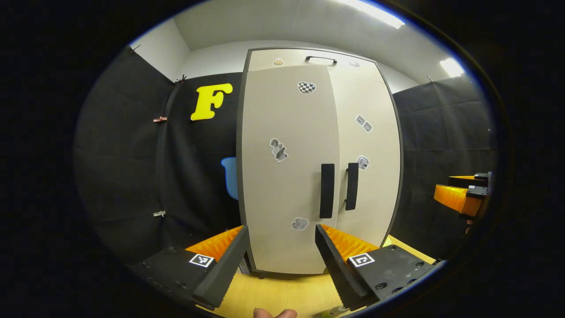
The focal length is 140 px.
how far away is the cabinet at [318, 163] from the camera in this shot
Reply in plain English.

0.315 meters or so.

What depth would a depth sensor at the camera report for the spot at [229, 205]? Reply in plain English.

Looks like 0.783 meters.

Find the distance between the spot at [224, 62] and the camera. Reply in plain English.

Approximately 0.846 meters.

